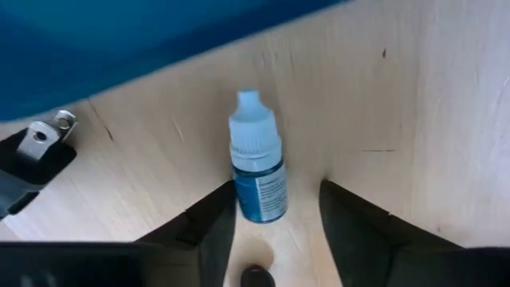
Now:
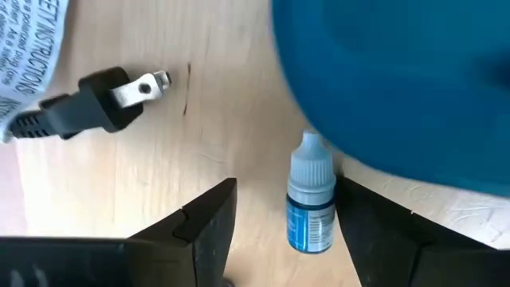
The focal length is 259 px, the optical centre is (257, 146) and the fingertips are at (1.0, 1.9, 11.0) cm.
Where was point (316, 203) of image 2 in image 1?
[264, 167]
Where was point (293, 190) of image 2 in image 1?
[238, 158]
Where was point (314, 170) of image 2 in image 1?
[258, 133]
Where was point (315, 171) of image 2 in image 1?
[259, 133]
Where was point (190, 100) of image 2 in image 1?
[108, 124]
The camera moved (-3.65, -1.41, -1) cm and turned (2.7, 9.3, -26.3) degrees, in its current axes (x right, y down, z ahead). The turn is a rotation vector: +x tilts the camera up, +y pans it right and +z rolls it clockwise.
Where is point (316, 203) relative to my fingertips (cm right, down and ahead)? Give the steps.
In image 1: (264, 167)
Lens distortion: small
Without the rotation = (264, 167) rotated by (-2.7, -9.3, 26.3) degrees = (210, 171)
Disparity in x = 210 - 316 = -106 px
Pixels from centre = 210 - 257 = -47 px
Depth = (focal length * move right - pixels from centre * move ahead) / disparity = (259 * (-3.65) - (-47) * (-1)) / (-106) = (-945.35 - 47) / (-106) = -992.35 / (-106) = 9.4 cm
Right of the camera = (x - centre x) * depth / focal length = (316 - 257) * 9.4 / 259 = 2.1 cm
Down from the camera = (y - centre y) * depth / focal length = (203 - 146) * 9.4 / 259 = 2.1 cm
From the fingertips = (right, down, depth) - fingertips = (2.1, 2.1, 9.4) - (1.0, 1.9, 11.0) = (1.1, 0.2, -1.6) cm
Would closing now pinch that exact spot? yes
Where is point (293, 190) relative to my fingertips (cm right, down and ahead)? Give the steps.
In image 1: (238, 158)
Lens distortion: small
Without the rotation = (238, 158) rotated by (-2.7, -9.3, 26.3) degrees = (190, 151)
Disparity in x = 190 - 293 = -103 px
Pixels from centre = 190 - 257 = -67 px
Depth = (focal length * move right - pixels from centre * move ahead) / disparity = (259 * (-3.65) - (-67) * (-1)) / (-103) = (-945.35 - 67) / (-103) = -1012.35 / (-103) = 9.8 cm
Right of the camera = (x - centre x) * depth / focal length = (293 - 257) * 9.8 / 259 = 1.4 cm
Down from the camera = (y - centre y) * depth / focal length = (190 - 146) * 9.8 / 259 = 1.7 cm
From the fingertips = (right, down, depth) - fingertips = (1.4, 1.7, 9.8) - (1.0, 1.9, 11.0) = (0.4, -0.2, -1.2) cm
Would closing now pinch that exact spot? yes
